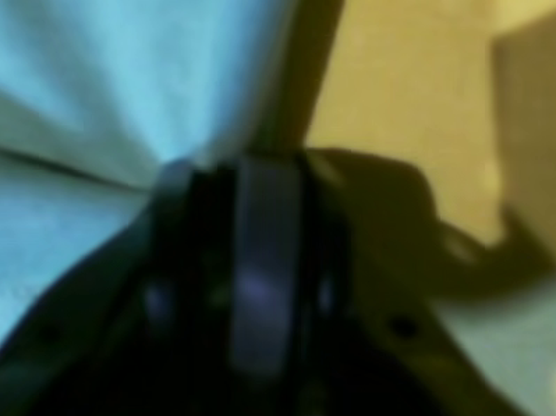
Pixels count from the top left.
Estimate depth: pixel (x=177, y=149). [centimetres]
Approximately 11.2 cm.
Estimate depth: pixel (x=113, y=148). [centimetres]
Approximately 11.6 cm.
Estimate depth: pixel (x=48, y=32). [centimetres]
Approximately 11.4 cm.
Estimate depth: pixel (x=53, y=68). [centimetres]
Approximately 11.5 cm.
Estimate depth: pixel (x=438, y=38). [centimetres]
Approximately 11.1 cm.
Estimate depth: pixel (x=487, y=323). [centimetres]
Approximately 12.1 cm.
